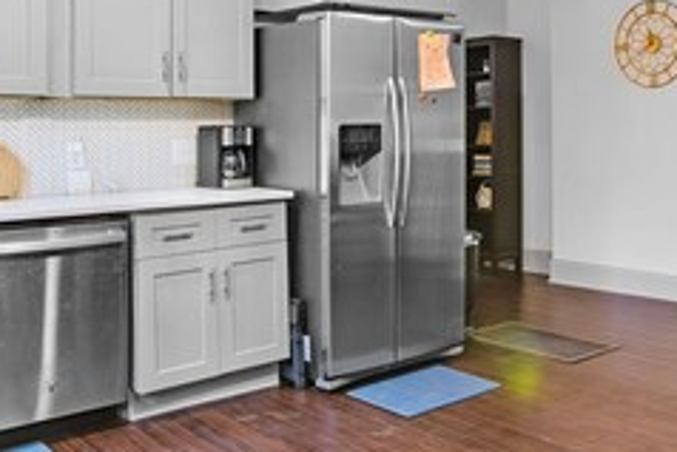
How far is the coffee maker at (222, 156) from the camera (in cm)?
455.7
